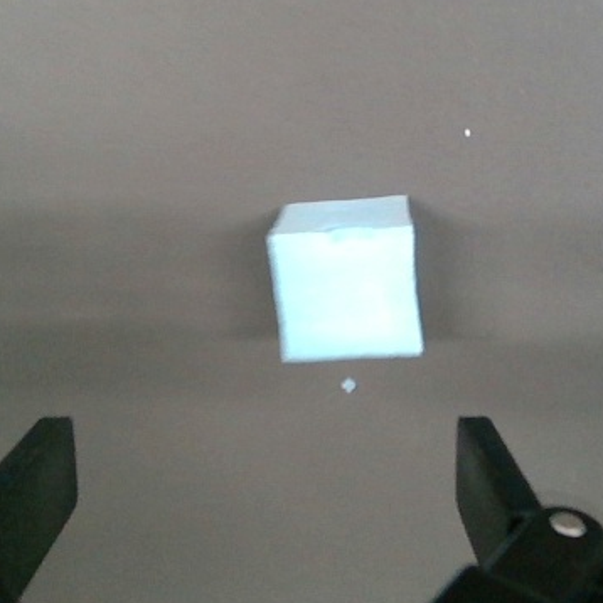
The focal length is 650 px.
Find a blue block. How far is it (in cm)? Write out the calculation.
Location: (342, 280)
Endpoints: (273, 286), (417, 275)
Apparent span = √((417 - 273)² + (286 - 275)²) = 144 px
Physical span ≈ 6.4 cm
Distance from the camera = focal length × physical span / apparent span = 650 × 6.4 / 144 = 28.9 cm
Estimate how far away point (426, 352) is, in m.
0.352
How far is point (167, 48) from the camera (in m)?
0.324
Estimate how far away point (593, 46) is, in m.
0.304
